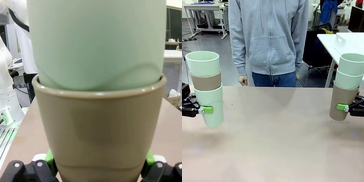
Kindly provide the distance between pixel x=164, y=120 and pixel x=89, y=18. Answer in cm. Roughly is fine. 44 centimeters
I'd like the distance from the camera to pixel x=134, y=65. Answer in cm. Roughly is fine. 7 centimeters
depth from camera for pixel x=123, y=124
Answer in cm. Roughly is fine. 7 centimeters
Would pixel x=89, y=18 be more than 7.8 centimeters from the camera in this shot? no
Depth reading at pixel x=164, y=120? Answer in cm. Roughly is fine. 42 centimeters
